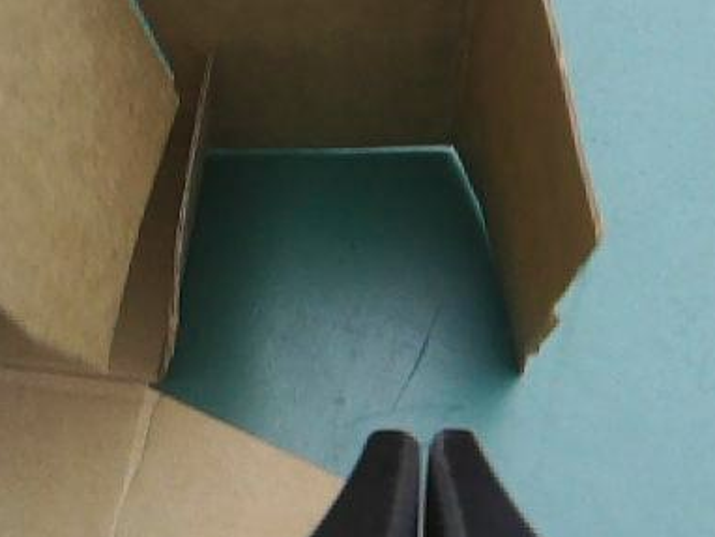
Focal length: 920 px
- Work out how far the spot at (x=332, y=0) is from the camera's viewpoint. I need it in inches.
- 11.6 in
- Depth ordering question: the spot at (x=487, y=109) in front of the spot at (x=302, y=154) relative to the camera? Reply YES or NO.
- YES
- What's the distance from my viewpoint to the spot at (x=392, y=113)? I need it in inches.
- 14.1 in
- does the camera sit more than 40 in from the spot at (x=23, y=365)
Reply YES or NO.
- NO
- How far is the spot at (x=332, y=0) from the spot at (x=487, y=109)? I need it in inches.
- 2.6 in
